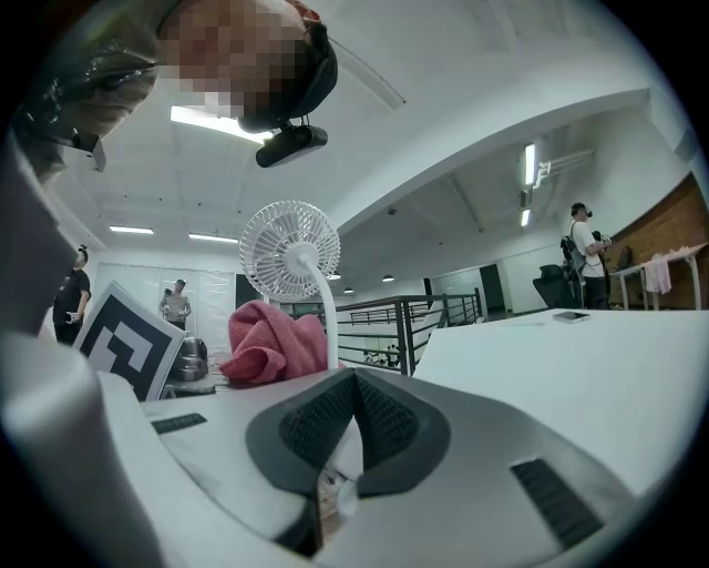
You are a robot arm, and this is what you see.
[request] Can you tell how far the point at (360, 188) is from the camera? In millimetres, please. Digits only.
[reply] 2087
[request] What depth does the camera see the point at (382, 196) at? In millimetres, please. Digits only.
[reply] 1769
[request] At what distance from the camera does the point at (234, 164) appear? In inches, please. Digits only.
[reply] 93.0
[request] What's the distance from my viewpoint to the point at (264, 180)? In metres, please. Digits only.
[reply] 2.901
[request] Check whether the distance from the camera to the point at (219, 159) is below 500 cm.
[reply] Yes
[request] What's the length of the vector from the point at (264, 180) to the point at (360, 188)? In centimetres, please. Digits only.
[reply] 225.8
